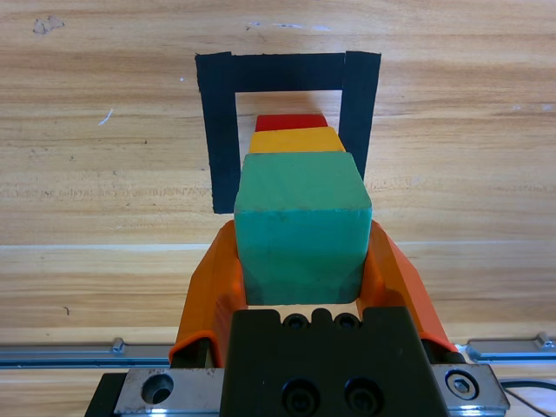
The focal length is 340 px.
(1) Estimate the real-world distance between the spot at pixel (507,68) and the spot at pixel (195,52). No need to be exact.
Solution: 18 centimeters
(2) How far into the scene is the spot at pixel (201,65), counting from the camera? No need to be exact.
Solution: 19 centimeters
(3) What's the z-distance of the spot at pixel (507,68) from the camera? No need to be exact.
Solution: 19 centimeters
(4) What's the distance to the spot at pixel (240,153) from the camera position? No need to be exact.
Solution: 22 centimeters
(5) does the camera sit more than 6 centimeters from the spot at pixel (260,297)
(yes/no)
Solution: Yes
(6) Looking at this photo, what's the depth of the spot at pixel (195,52)? No need to be exact.
Solution: 19 centimeters
(7) Estimate depth: the spot at pixel (182,102). No need to be exact.
Solution: 20 centimeters
